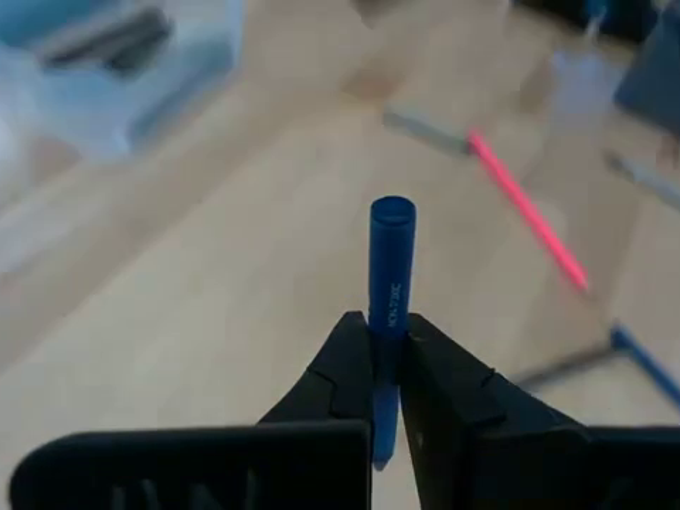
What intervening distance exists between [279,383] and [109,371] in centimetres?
9.5

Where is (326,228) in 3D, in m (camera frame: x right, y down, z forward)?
(-0.010, -0.019, 0.328)

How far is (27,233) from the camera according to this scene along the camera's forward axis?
297 millimetres

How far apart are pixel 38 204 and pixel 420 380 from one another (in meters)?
0.32

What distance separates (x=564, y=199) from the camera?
0.37m

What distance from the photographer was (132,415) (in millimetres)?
243

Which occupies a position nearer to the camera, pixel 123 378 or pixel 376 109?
pixel 123 378

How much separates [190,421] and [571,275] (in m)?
0.27

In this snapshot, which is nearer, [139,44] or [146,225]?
[146,225]

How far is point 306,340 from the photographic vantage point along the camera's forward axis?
0.28 meters

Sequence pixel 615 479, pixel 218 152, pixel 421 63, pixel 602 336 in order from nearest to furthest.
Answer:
1. pixel 615 479
2. pixel 602 336
3. pixel 218 152
4. pixel 421 63

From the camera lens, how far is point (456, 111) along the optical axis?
1.376 feet

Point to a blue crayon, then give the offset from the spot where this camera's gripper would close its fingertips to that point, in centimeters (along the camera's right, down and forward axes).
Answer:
[390,276], offset (-0.2, -1.6, -2.4)

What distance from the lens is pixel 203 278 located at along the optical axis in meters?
0.29

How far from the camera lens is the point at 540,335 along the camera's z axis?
30.0 centimetres

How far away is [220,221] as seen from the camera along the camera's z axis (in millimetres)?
321

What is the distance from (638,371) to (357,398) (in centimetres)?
30.3

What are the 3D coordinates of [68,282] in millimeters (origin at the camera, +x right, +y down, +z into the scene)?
(-167, 17, 282)
